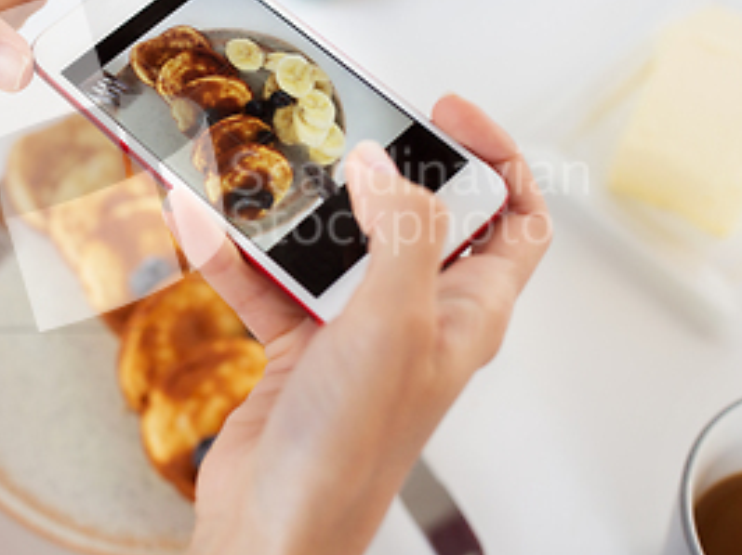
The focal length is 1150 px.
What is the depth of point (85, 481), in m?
0.494
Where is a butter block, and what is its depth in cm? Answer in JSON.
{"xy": [709, 118], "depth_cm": 52.0}
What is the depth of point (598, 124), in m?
0.569
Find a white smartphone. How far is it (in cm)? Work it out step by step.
Location: (252, 115)
Edge pixels: (85, 4), (458, 255)
Span in pixels = √((458 − 85)² + (255 − 4)²) = 450 px
Actual span ≈ 15.8 cm
Distance = focal length × actual span ÷ span in pixels = 1150 × 15.8 ÷ 450 = 40.4 cm
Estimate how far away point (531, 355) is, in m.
0.527
